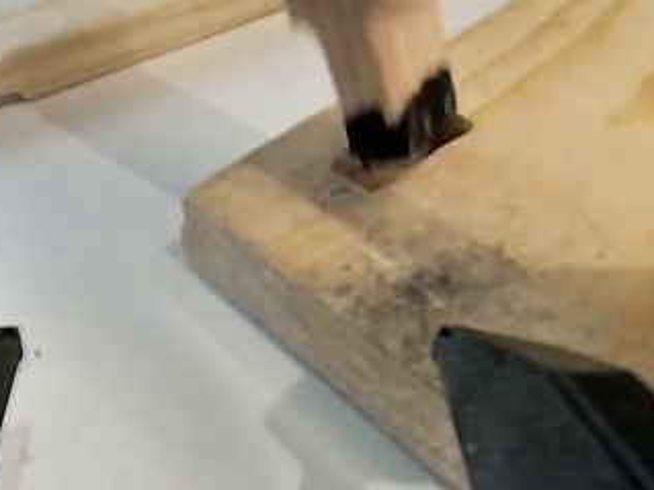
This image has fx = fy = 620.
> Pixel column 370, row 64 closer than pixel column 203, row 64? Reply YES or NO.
YES.
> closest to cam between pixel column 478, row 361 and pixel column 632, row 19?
Pixel column 478, row 361.
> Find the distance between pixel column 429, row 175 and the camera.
6.1 inches.
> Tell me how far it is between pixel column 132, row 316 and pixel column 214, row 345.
0.9 inches.
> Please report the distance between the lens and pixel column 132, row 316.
6.0 inches.
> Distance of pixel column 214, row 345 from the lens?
5.9 inches.
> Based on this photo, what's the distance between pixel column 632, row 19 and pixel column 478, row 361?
6.0 inches.
